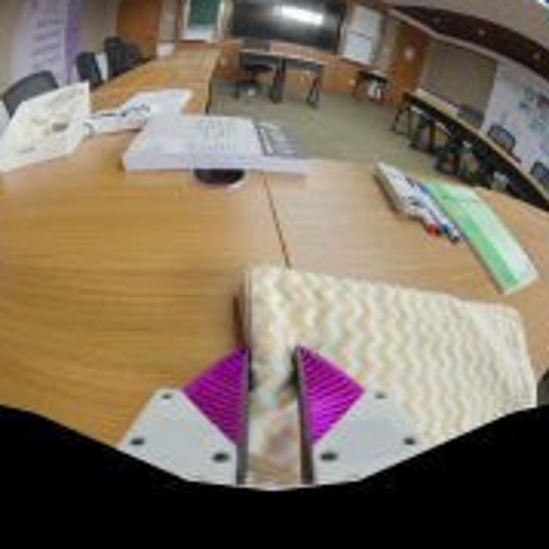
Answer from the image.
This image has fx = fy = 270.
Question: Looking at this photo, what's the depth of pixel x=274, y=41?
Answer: 3785 mm or so.

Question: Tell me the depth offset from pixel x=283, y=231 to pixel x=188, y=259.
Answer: Roughly -48 mm.

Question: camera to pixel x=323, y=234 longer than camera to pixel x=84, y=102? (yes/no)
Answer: no

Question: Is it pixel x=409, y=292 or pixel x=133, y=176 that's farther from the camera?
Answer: That's pixel x=133, y=176.

